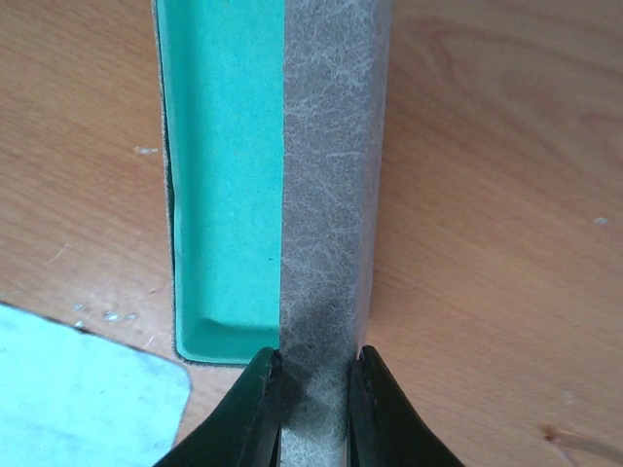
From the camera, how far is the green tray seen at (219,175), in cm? 15.5
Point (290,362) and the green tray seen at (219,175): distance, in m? 0.093
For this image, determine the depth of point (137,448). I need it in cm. 19.5
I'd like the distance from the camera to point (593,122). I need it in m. 0.149
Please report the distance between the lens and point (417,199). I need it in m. 0.159
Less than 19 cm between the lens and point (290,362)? Yes
